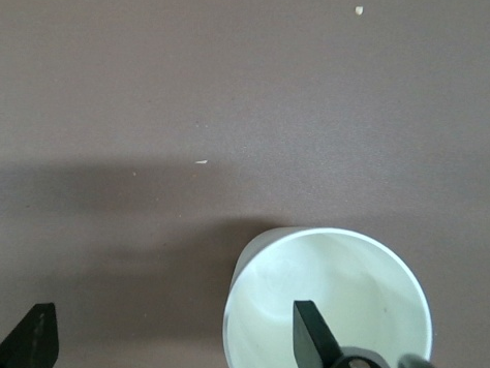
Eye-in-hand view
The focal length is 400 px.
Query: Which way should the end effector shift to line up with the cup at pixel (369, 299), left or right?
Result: Right.
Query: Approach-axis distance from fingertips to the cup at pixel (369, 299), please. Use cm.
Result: Approximately 3.4 centimetres.
